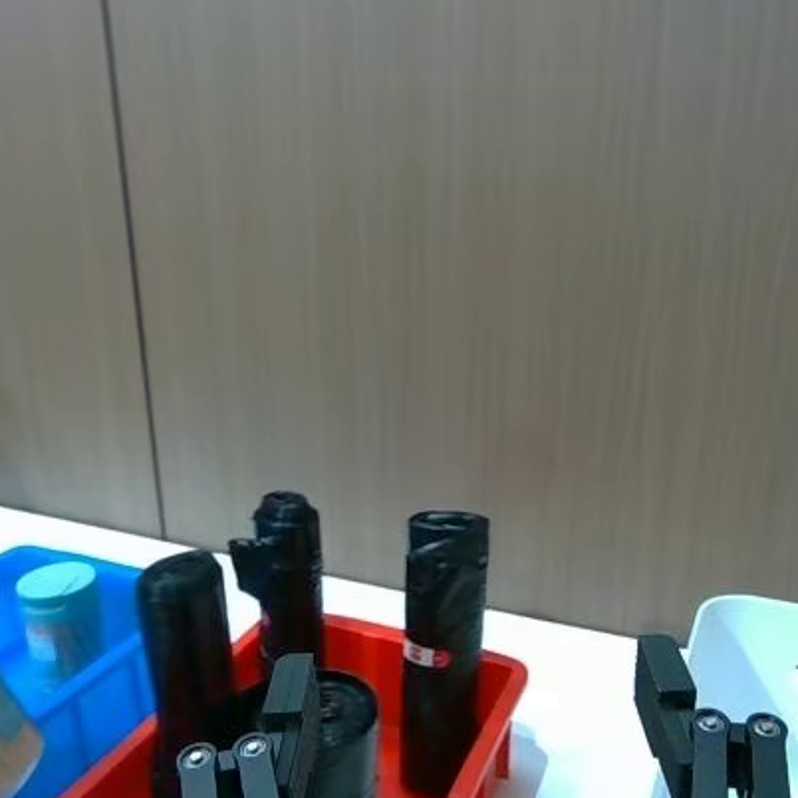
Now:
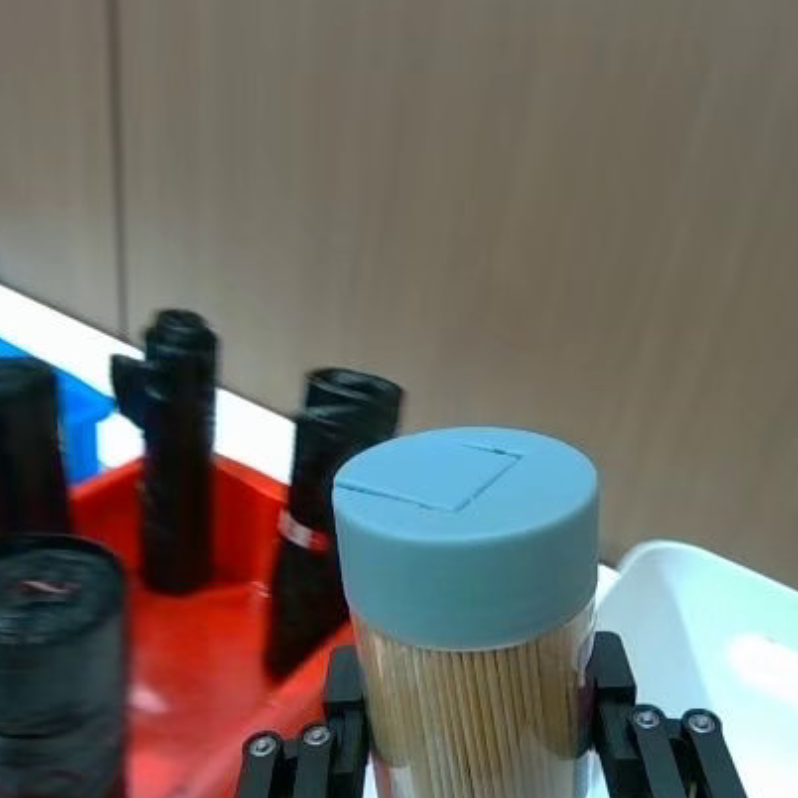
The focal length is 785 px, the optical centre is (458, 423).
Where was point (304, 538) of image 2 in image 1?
[429, 659]
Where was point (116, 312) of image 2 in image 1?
[156, 517]
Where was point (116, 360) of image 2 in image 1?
[233, 543]
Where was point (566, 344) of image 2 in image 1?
[580, 458]
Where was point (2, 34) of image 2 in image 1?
[28, 296]
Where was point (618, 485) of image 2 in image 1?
[650, 567]
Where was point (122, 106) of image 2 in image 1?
[147, 336]
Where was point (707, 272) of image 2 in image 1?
[684, 377]
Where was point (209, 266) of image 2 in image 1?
[244, 457]
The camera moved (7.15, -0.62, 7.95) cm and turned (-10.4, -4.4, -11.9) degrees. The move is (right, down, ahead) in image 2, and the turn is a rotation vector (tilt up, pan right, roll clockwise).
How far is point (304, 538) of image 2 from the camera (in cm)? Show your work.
In image 1: (429, 659)
Lens distortion: small
With the camera's turn undone = (429, 659) rotated by (10.4, 4.4, 11.9) degrees = (457, 506)
Parallax in x = 457 - 304 = 153 px
Pixels from centre = 457 - 458 = -1 px
Depth = (focal length * move right - pixels from centre * move ahead) / parallax = (785 * 7.15 - (-1) * 7.95) / 153 = (5612.75 - (-7.95)) / 153 = 5620.7 / 153 = 36.7 cm
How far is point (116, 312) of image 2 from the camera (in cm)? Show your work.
In image 1: (156, 517)
Lens distortion: small
With the camera's turn undone = (156, 517) rotated by (10.4, 4.4, 11.9) degrees = (225, 318)
Parallax in x = 225 - 116 = 109 px
Pixels from centre = 225 - 458 = -233 px
Depth = (focal length * move right - pixels from centre * move ahead) / parallax = (785 * 7.15 - (-233) * 7.95) / 109 = (5612.75 - (-1852.35)) / 109 = 7465.1 / 109 = 68.5 cm
